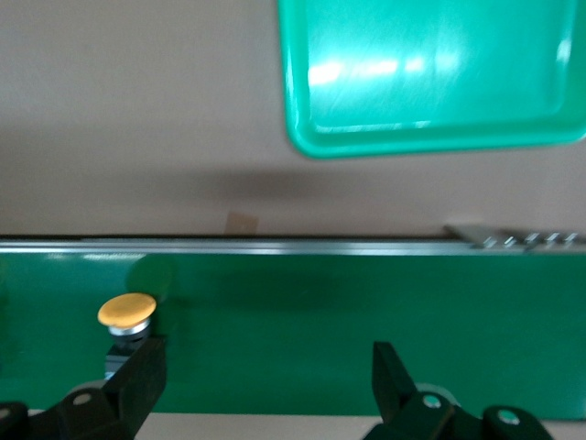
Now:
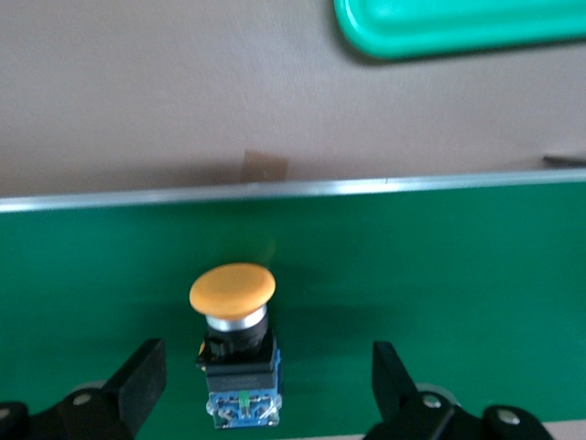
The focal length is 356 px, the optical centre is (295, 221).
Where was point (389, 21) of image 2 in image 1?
[327, 131]
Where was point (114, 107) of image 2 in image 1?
[141, 179]
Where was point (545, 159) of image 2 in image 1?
[444, 227]
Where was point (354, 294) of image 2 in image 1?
[287, 318]
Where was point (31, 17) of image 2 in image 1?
[92, 122]
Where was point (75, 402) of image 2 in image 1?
on the gripper
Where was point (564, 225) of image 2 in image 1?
[428, 281]
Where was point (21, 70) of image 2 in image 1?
[83, 154]
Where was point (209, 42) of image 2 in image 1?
[205, 140]
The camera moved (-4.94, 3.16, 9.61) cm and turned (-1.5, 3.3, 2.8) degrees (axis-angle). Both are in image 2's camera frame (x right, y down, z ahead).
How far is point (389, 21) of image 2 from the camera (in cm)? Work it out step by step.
In image 1: (327, 131)
Lens distortion: small
Corrected for the turn = (327, 131) rotated by (1.5, -3.3, -2.8) degrees = (302, 120)
Parallax in y = 120 - 21 = 99 px
Pixels from centre = 120 - 221 = -101 px
Depth = (focal length * move down - pixels from centre * move ahead) / parallax = (356 * 3.16 - (-101) * 9.61) / 99 = (1124.96 - (-970.61)) / 99 = 2095.57 / 99 = 21.2 cm
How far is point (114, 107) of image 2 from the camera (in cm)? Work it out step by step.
In image 1: (141, 179)
Lens distortion: small
Corrected for the turn = (141, 179) rotated by (1.5, -3.3, -2.8) degrees = (113, 177)
Parallax in y = 177 - 107 = 70 px
Pixels from centre = 177 - 221 = -44 px
Depth = (focal length * move down - pixels from centre * move ahead) / parallax = (356 * 3.16 - (-44) * 9.61) / 70 = (1124.96 - (-422.84)) / 70 = 1547.8 / 70 = 22.1 cm
